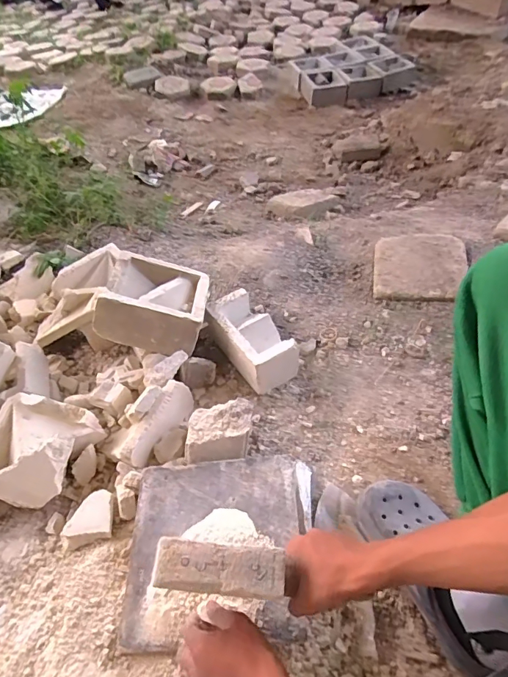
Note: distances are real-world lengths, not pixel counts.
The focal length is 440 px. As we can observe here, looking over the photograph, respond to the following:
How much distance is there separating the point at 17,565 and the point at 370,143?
1.831 meters

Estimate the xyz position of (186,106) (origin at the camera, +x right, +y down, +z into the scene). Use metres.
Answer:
(-0.354, -1.226, 2.303)

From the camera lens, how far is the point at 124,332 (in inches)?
33.53

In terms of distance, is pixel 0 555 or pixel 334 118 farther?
pixel 334 118

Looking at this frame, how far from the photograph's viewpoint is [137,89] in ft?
7.621

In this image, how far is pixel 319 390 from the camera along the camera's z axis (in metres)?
0.866

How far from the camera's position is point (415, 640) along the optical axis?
57.3cm

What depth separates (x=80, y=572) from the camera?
2.078ft

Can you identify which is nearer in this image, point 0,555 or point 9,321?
point 0,555

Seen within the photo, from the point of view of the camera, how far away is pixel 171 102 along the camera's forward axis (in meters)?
2.314

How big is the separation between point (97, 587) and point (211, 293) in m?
0.675

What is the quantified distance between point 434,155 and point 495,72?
1.348ft

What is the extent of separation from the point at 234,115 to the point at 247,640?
236.2 centimetres

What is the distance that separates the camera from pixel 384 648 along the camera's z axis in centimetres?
57.7

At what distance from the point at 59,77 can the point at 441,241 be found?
7.709 feet

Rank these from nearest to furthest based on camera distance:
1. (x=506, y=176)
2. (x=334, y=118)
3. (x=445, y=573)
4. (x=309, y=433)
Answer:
(x=445, y=573)
(x=309, y=433)
(x=506, y=176)
(x=334, y=118)

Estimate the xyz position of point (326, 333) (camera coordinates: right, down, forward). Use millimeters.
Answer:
(156, -10, 944)

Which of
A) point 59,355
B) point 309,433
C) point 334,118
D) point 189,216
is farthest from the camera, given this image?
point 334,118

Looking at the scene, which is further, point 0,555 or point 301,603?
point 0,555

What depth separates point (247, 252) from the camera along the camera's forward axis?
45.93 inches

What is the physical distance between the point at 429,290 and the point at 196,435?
583 millimetres

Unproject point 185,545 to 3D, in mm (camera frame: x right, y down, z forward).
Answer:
(-73, 220, 462)

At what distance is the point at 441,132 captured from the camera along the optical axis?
1.557m
